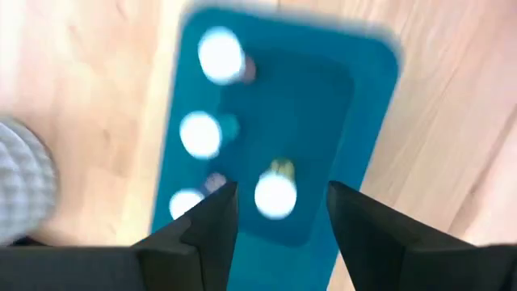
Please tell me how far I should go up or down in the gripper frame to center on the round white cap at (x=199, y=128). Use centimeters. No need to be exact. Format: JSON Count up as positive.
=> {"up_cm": 1}
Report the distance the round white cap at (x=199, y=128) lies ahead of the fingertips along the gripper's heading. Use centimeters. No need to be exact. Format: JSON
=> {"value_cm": 6}
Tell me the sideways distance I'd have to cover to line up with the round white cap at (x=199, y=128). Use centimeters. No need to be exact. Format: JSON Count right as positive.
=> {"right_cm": -5}
